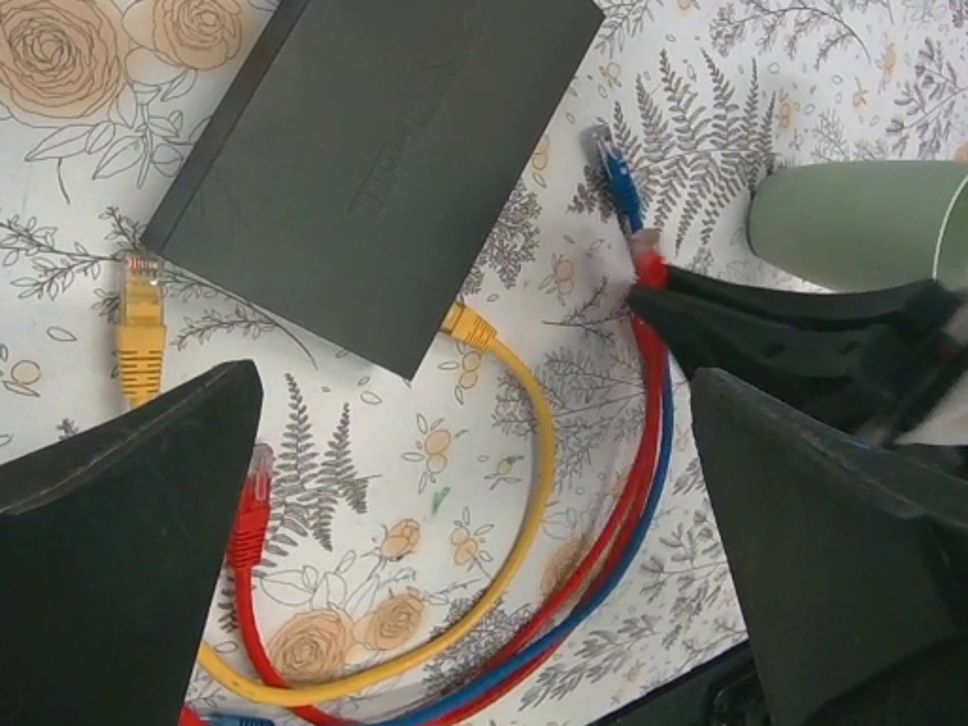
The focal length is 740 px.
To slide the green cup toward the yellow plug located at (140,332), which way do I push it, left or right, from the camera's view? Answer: left
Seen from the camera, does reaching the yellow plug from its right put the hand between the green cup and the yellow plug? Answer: yes
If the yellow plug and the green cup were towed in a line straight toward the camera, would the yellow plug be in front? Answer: yes
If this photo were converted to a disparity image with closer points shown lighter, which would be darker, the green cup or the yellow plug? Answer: the green cup
